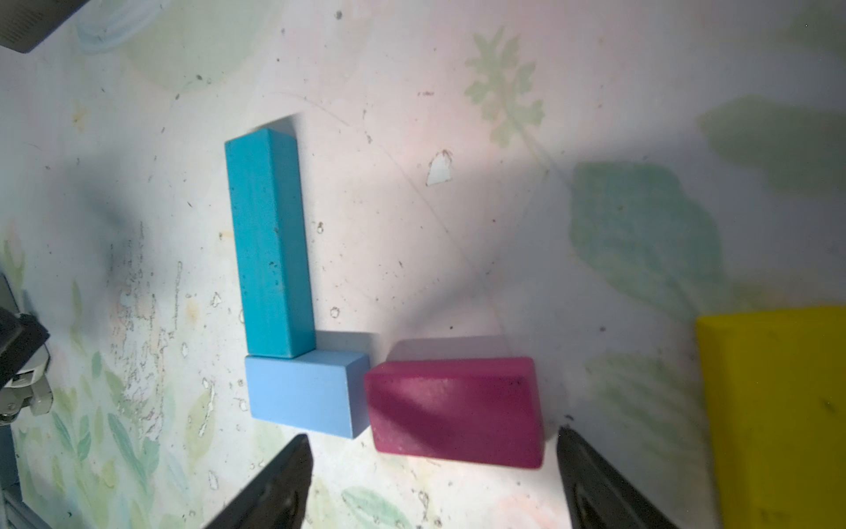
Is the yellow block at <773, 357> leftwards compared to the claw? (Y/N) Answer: N.
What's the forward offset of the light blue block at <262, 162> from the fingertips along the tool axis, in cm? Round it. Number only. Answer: 6
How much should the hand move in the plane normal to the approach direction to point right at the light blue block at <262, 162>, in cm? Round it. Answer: 7 left, 7 up
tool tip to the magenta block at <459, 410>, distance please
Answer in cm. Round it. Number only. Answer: 1
